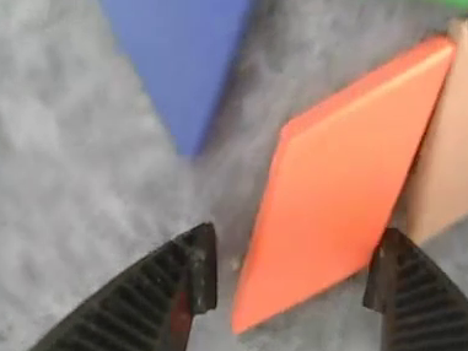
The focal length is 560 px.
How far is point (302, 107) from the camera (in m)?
0.116
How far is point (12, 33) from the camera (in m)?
0.108
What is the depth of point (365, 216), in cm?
11.9
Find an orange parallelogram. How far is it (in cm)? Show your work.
Location: (343, 157)
Opposite edges: (273, 158), (393, 205)
Size in pixels = √((393 - 273)² + (205 - 158)²) = 129 px
Real size ≈ 2.8 cm
Distance from the camera = focal length · real size / size in pixels = 560 · 2.8 / 129 = 12.2 cm
